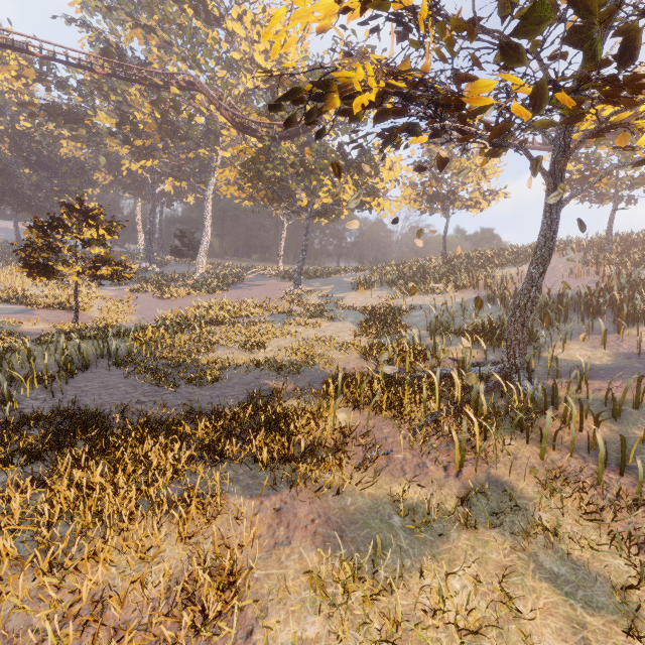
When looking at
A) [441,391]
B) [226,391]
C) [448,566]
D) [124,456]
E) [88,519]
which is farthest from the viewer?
[226,391]

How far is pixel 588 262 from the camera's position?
896 inches

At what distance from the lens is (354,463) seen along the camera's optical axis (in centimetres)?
665

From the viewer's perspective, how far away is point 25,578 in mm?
4586

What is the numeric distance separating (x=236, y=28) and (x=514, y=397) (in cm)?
4606

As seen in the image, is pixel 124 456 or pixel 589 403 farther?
pixel 589 403

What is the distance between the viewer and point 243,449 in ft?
23.1

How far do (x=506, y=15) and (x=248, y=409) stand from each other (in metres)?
9.68

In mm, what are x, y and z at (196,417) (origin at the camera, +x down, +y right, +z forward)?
(2487, -3303, 8422)

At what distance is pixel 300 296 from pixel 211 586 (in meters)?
24.1

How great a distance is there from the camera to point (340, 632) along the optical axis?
11.8ft

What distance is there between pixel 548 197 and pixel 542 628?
746 cm

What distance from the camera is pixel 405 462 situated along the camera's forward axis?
21.6ft

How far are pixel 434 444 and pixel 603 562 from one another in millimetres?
2917

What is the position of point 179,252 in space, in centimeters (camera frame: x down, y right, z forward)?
(-966, -1966, 4447)

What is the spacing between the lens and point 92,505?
228 inches

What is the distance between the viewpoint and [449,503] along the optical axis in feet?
18.1

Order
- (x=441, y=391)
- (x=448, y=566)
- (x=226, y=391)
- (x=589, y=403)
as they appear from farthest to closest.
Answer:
(x=226, y=391)
(x=441, y=391)
(x=589, y=403)
(x=448, y=566)

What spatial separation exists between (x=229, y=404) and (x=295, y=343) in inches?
207

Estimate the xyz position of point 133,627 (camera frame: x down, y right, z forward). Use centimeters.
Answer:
(371, -230, 392)

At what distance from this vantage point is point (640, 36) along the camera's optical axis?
352cm

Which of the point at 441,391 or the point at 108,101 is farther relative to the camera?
the point at 108,101

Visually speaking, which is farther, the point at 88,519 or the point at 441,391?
the point at 441,391
